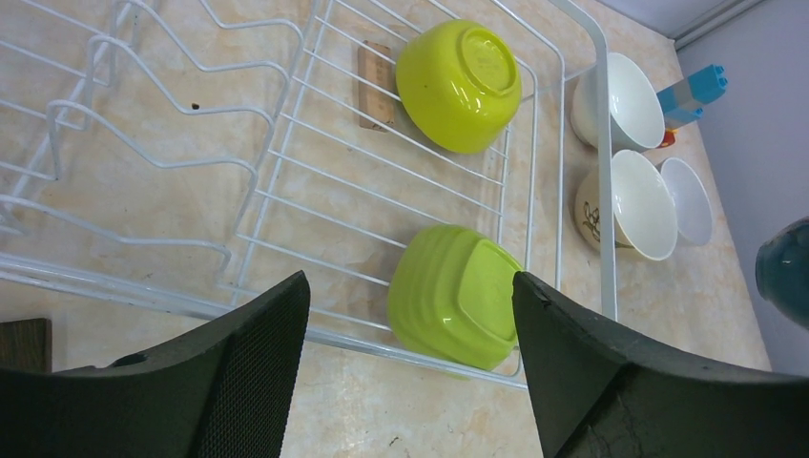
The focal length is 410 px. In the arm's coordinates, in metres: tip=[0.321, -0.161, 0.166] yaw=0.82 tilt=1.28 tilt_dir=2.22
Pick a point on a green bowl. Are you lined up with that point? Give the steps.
Green bowl: pixel (450, 314)
Going straight down, the gripper lands at: (294, 327)
Offset right in the image ~ 0.076 m
Offset up in the image ~ 0.007 m
Image right, in the arm's axes = (cos(yaw), sin(yaw)) = (cos(0.82), sin(0.82)) = (0.682, 0.731)
Image up, in the arm's axes = (-sin(yaw), cos(yaw)) = (-0.731, 0.682)
Move = offset right * image right + offset up * image up = 0.076 * (0.682, 0.731) + 0.007 * (-0.731, 0.682) = (0.047, 0.060) m
New position = tip + move = (0.321, -0.161) + (0.047, 0.060) = (0.368, -0.101) m
Distance to move = sqrt(0.047**2 + 0.060**2) = 0.076 m
Lined up (within 0.02 m)? 0.076 >= 0.02, so no
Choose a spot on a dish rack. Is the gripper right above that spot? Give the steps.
Dish rack: pixel (200, 180)
Going straight down, the gripper lands at: (294, 327)
Offset right in the image ~ -0.071 m
Offset up in the image ~ 0.087 m
Image right, in the arm's axes = (cos(yaw), sin(yaw)) = (cos(0.82), sin(0.82)) = (0.682, 0.731)
Image up, in the arm's axes = (-sin(yaw), cos(yaw)) = (-0.731, 0.682)
Move = offset right * image right + offset up * image up = -0.071 * (0.682, 0.731) + 0.087 * (-0.731, 0.682) = (-0.112, 0.007) m
New position = tip + move = (0.321, -0.161) + (-0.112, 0.007) = (0.209, -0.154) m
Distance to move = sqrt((-0.112)**2 + 0.007**2) = 0.112 m
Lined up (within 0.02 m)? 0.112 >= 0.02, so no
